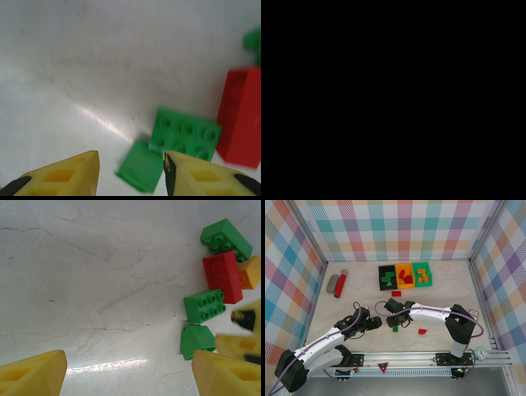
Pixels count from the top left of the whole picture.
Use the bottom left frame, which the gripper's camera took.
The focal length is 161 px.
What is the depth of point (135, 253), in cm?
16.9
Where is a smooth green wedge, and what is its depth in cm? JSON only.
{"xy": [196, 341], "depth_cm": 17.7}
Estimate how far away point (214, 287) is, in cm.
21.3
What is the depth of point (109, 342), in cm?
15.8
